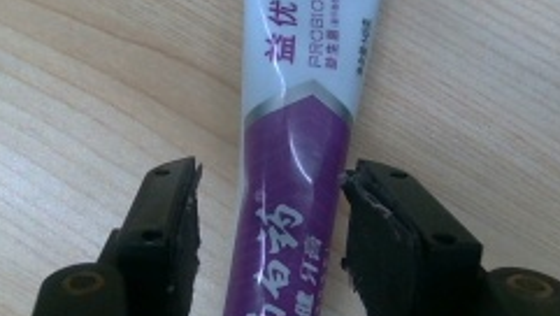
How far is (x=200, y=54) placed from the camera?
0.16 metres

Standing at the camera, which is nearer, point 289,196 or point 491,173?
point 289,196

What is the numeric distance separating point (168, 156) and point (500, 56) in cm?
10.7

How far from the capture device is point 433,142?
6.45 inches

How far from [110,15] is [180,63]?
27 mm

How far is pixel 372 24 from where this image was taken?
0.484ft

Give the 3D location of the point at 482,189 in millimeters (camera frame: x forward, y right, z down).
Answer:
(166, 63, 10)

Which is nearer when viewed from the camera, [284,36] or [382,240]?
[382,240]

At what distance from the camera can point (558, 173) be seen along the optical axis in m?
0.17

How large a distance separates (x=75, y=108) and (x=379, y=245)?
11.0 cm

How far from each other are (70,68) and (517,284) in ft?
0.45

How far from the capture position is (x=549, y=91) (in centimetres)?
16.5

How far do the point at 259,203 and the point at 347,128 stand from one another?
1.27 inches

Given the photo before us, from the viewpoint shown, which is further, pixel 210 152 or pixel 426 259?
pixel 210 152

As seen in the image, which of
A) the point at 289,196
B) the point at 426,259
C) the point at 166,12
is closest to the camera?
the point at 426,259

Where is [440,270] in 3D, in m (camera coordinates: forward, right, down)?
(0.075, 0.023, 0.016)

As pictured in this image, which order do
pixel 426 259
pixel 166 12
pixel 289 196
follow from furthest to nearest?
pixel 166 12
pixel 289 196
pixel 426 259

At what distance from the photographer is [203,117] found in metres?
0.16

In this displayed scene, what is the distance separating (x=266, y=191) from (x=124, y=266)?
2.62 inches

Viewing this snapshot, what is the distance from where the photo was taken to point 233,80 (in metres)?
0.16

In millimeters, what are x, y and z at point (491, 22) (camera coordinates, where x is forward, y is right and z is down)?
(163, 64, -41)

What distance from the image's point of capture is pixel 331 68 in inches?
5.52

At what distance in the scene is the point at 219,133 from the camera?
15.9 centimetres
